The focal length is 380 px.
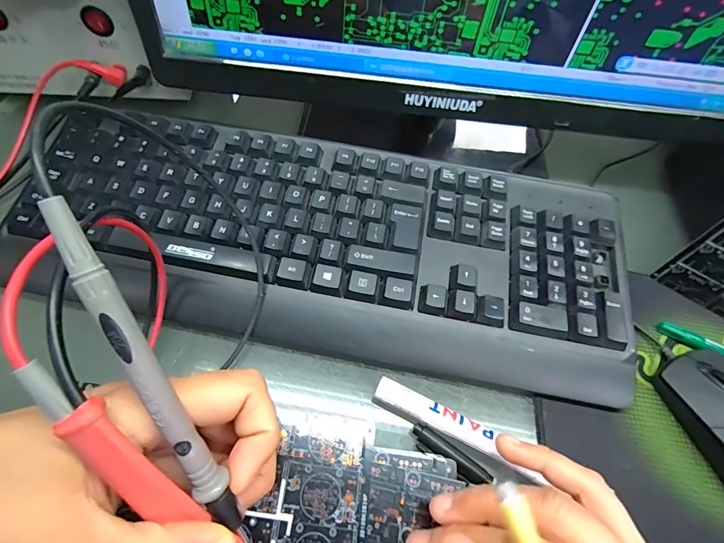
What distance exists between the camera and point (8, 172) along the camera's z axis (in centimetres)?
28.7

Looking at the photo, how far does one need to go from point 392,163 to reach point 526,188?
10.6cm

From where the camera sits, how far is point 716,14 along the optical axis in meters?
0.23

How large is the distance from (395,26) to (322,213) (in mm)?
132

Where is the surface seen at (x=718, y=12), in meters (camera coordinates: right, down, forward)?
(0.211, -0.154, 0.233)

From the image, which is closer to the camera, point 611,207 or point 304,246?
point 304,246

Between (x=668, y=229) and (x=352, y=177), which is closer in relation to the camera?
(x=352, y=177)

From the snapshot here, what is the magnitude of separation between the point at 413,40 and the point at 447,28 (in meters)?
0.02

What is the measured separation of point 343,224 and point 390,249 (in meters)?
0.04

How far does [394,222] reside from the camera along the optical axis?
0.27 meters

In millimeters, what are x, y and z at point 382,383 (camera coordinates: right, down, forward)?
(13, 70, 241)

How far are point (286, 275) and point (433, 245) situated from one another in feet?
0.35

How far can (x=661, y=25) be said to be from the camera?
0.24 metres

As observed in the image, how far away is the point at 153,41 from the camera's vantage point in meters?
0.26

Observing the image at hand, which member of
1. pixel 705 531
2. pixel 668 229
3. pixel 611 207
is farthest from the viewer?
pixel 668 229

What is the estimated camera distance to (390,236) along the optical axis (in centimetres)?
26.9

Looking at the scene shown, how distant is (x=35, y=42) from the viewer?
0.30 metres

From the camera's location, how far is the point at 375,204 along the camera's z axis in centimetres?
27.8

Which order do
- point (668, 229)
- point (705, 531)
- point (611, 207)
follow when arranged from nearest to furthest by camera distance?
point (705, 531) → point (611, 207) → point (668, 229)

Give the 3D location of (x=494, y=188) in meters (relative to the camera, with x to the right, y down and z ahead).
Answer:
(0.099, -0.062, 0.290)

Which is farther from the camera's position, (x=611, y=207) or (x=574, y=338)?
(x=611, y=207)

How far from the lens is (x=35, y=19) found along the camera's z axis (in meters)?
0.29

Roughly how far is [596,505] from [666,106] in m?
0.27
